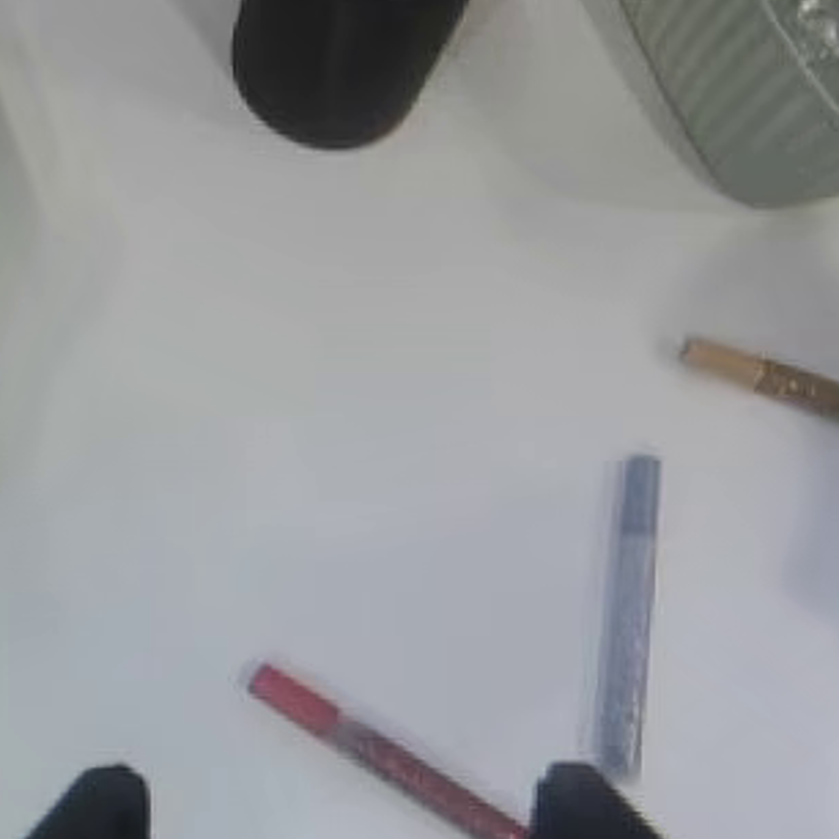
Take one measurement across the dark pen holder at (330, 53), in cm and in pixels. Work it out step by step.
Real span ≈ 8.6 cm
Edge pixels: (239, 19), (459, 19)
Apparent span = 459 - 239 = 220 px
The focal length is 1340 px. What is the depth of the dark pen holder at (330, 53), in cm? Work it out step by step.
Depth = focal length × real span / apparent span = 1340 × 8.6 / 220 = 52.4 cm
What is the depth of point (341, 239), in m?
0.54
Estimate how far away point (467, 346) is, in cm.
54.2
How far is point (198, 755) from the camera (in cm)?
47.9
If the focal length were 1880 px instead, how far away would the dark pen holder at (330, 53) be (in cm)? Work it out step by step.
Depth = focal length × real span / apparent span = 1880 × 8.6 / 220 = 73.5 cm
